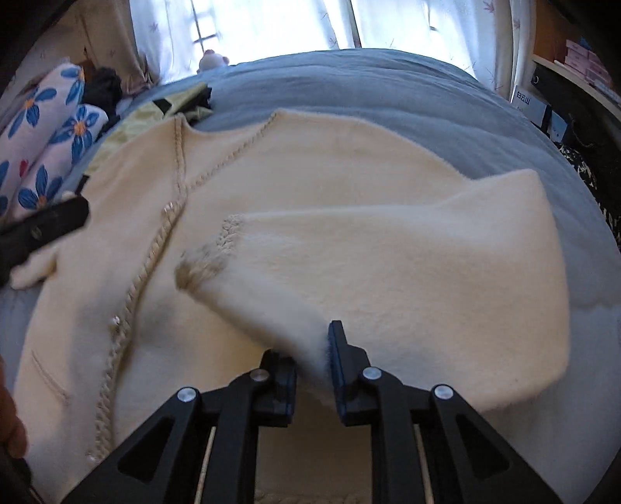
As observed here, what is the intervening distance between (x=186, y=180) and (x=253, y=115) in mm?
183

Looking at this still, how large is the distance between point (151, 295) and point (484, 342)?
24.1 centimetres

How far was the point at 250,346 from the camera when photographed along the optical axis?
0.138 m

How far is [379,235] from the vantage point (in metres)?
0.163

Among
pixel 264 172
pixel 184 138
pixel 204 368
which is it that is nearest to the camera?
pixel 204 368

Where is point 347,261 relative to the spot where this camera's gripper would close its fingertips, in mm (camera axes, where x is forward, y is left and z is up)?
(30, -23, 41)

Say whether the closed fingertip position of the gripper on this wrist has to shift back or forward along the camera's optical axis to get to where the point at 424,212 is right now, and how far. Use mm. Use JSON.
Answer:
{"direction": "forward", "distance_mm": 37}

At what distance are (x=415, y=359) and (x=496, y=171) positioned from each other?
11.01 inches

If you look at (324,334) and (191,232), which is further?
(191,232)

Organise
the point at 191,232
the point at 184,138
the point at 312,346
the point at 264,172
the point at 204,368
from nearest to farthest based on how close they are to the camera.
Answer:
the point at 312,346 → the point at 204,368 → the point at 191,232 → the point at 264,172 → the point at 184,138

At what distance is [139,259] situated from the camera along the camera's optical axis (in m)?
0.181

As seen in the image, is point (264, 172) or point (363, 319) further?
point (264, 172)

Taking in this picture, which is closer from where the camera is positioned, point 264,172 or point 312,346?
point 312,346

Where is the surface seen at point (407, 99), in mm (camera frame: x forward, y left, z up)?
(336, -180, 316)

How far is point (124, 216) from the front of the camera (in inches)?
8.70

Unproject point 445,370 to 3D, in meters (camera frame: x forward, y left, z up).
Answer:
(0.106, -0.073, -0.057)

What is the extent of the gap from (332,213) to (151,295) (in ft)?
0.537

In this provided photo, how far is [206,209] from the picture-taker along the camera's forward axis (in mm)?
210

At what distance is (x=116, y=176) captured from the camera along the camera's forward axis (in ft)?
0.836

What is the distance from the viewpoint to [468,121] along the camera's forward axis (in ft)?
0.979

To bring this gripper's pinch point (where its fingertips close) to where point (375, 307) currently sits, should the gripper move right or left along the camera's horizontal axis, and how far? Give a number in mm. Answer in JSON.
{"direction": "right", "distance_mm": 37}

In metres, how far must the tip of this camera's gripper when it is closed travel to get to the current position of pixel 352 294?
0.035

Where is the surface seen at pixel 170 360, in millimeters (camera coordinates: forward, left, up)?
(134, 97, -64)

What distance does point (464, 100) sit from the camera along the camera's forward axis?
0.344 metres

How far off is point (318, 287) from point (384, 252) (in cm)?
5.0

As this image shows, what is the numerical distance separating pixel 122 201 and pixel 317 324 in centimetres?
30.6

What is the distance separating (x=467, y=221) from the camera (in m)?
0.148
